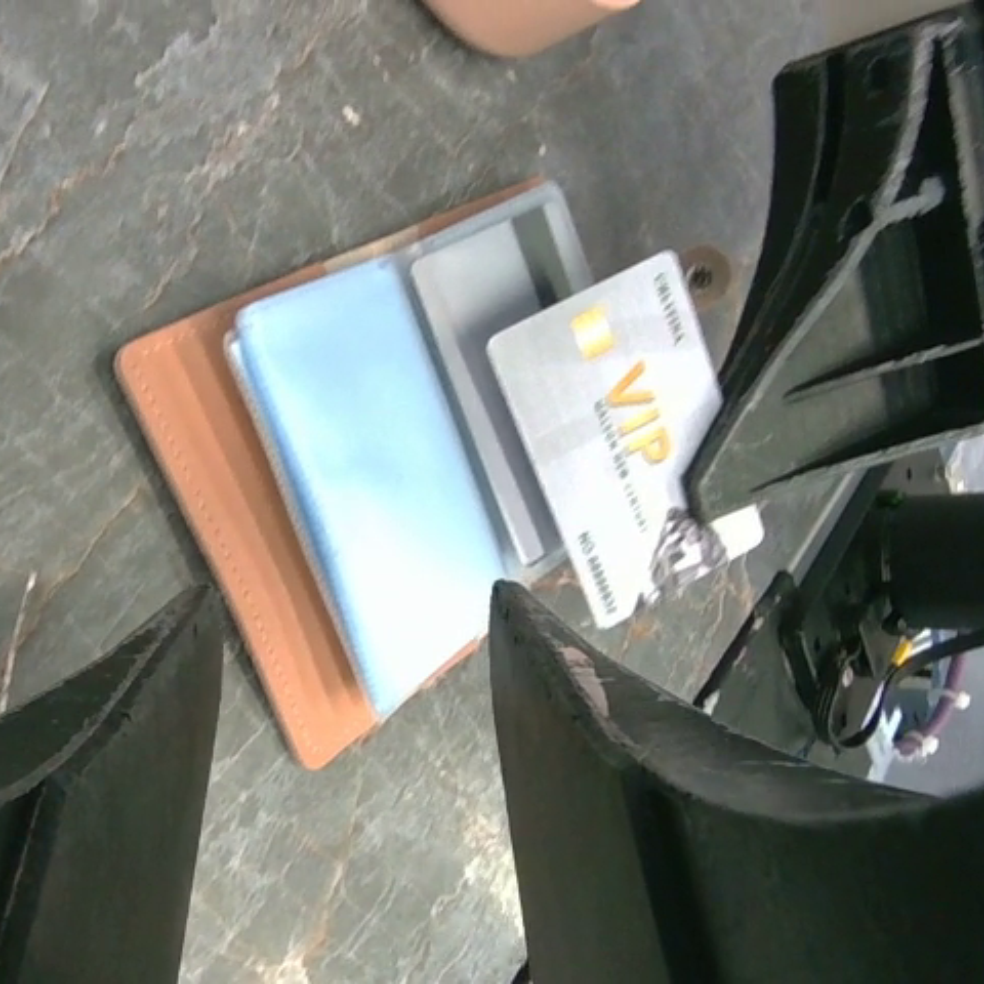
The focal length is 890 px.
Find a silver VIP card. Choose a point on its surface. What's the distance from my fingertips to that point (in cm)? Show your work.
Where the fingertips would meet: pixel (353, 606), depth ≈ 14.9 cm
Silver VIP card: pixel (607, 380), depth ≈ 22.2 cm
Ahead = object depth - fingertip depth = 22.2 - 14.9 = 7.3 cm
Right of the fingertips ≈ 6.3 cm
Down from the fingertips ≈ -4.7 cm
Straight-line distance = √(ahead² + right² + down²) = √(7.3² + 6.3² + (-4.7)²) = 10.7 cm
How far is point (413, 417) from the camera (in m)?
0.215
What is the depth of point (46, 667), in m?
0.168
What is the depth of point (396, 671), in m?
0.202
